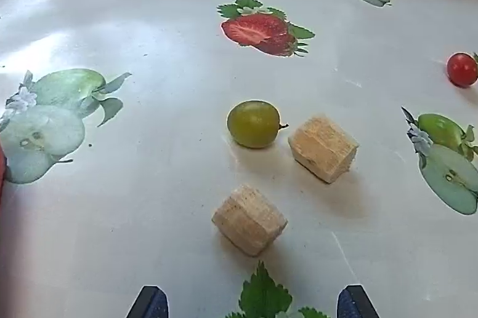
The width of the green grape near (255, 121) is 27 millimetres.
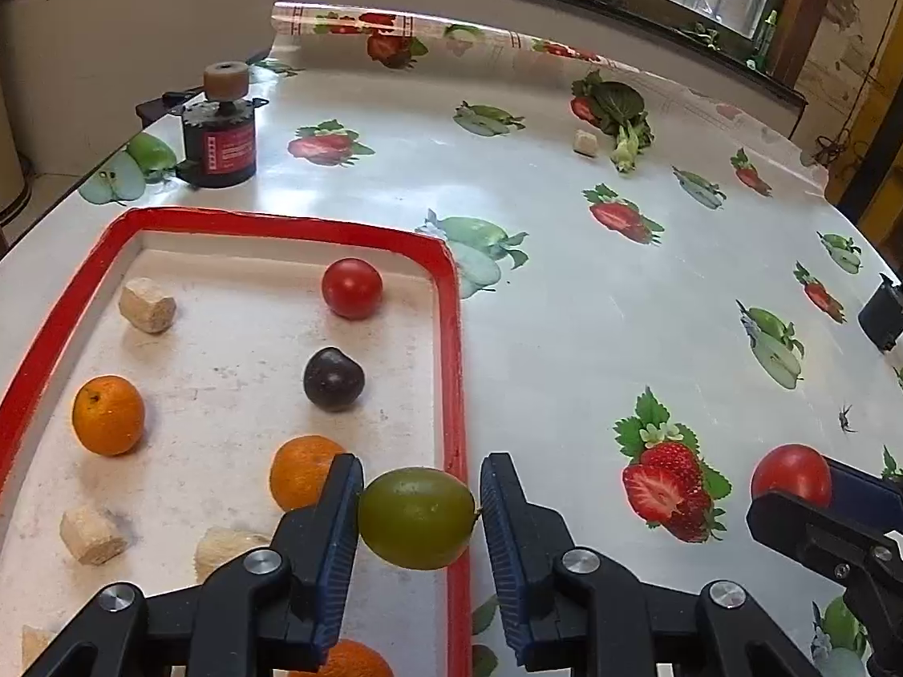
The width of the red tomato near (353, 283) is 31 millimetres.
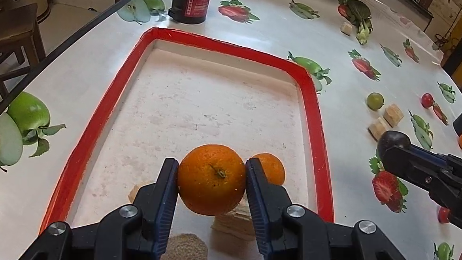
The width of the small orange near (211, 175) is 31 millimetres.
